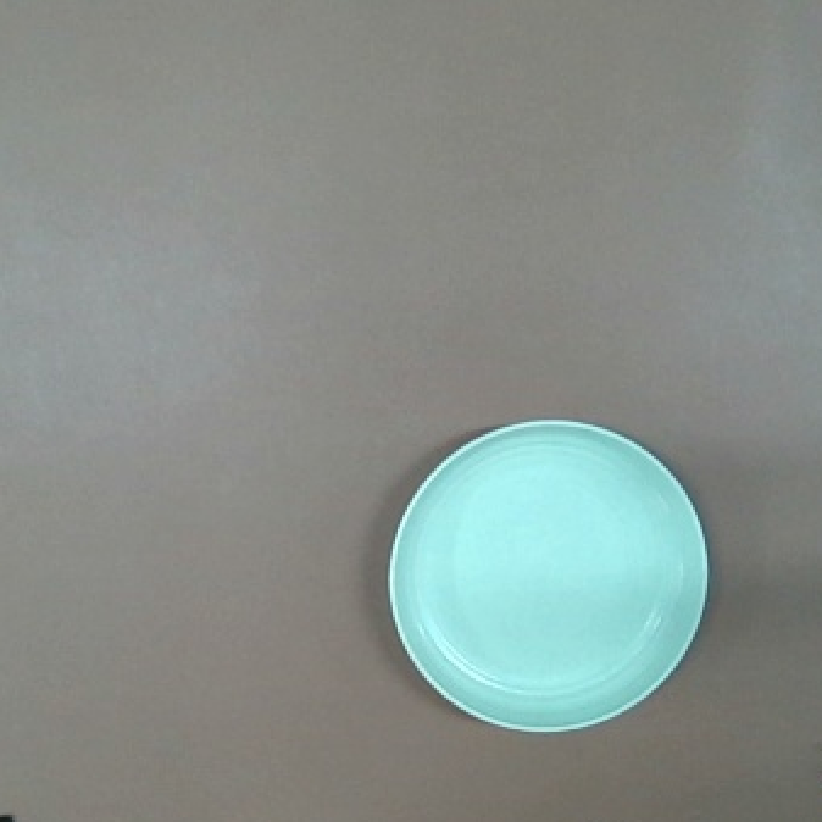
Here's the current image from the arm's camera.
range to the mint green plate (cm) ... 61.3
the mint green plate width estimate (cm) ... 19.7
